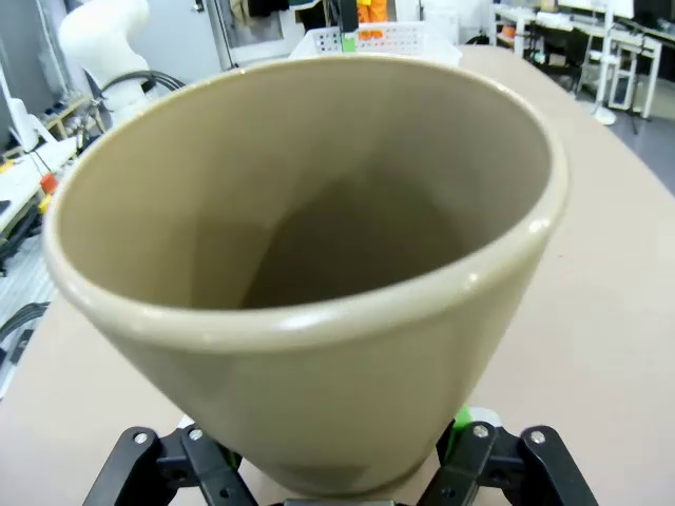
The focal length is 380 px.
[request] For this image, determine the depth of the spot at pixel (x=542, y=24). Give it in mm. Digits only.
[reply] 1930
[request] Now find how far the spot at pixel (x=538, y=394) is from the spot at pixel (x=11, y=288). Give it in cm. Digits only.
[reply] 81.4
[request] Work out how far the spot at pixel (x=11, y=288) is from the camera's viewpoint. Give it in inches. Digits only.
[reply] 21.1
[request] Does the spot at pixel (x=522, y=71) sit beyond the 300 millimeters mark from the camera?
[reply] Yes.
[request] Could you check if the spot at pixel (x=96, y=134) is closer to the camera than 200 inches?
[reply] Yes.
